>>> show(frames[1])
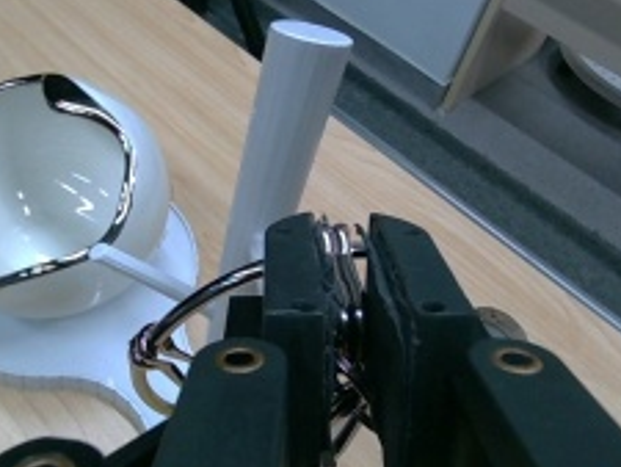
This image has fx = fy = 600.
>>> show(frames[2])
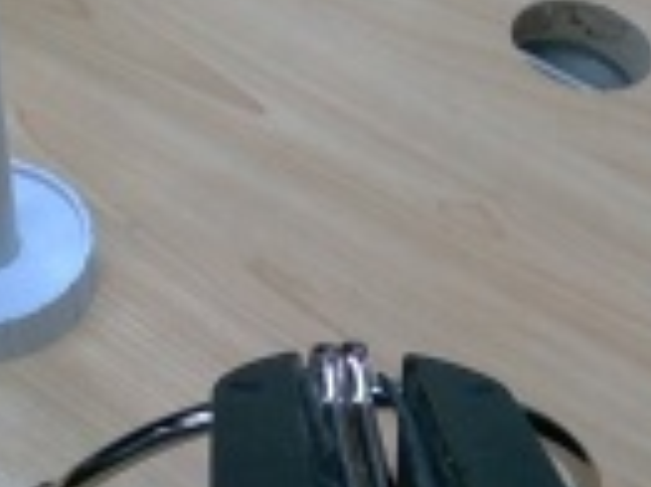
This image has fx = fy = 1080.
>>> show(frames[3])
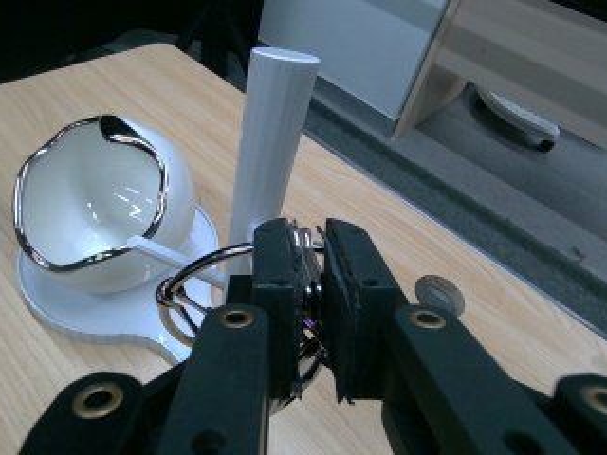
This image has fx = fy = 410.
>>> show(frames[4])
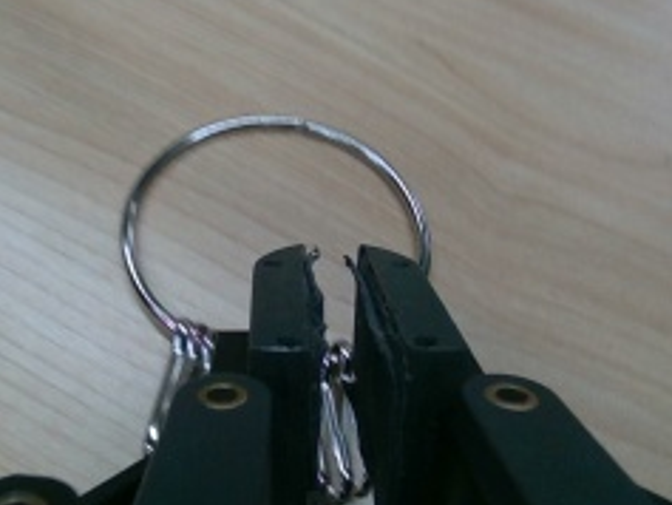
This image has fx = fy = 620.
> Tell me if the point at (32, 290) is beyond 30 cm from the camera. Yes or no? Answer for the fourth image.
No.
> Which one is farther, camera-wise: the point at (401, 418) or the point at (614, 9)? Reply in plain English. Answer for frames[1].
Probably the point at (614, 9).
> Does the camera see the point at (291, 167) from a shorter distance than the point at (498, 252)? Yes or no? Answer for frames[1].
Yes.
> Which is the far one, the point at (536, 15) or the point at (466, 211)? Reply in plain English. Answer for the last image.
The point at (536, 15).
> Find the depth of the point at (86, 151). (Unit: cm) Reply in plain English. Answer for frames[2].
I'd say 32.3 cm.
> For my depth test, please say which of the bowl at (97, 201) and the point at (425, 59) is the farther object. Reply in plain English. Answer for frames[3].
Looks like the point at (425, 59).
